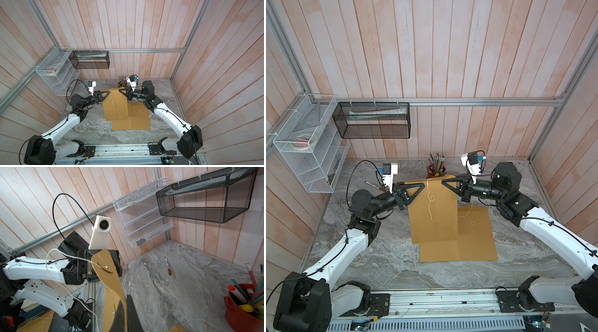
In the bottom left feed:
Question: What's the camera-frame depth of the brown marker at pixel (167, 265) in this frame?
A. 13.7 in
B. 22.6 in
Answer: B. 22.6 in

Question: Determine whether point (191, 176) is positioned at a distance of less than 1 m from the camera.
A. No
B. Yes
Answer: B. Yes

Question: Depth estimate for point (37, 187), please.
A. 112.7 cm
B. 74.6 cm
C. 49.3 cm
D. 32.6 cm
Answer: C. 49.3 cm

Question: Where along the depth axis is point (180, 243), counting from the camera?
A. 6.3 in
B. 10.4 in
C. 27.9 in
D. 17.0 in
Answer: C. 27.9 in

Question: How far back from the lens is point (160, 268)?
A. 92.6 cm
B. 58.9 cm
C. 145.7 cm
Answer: B. 58.9 cm

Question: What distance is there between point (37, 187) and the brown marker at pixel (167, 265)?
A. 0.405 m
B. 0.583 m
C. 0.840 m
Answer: C. 0.840 m

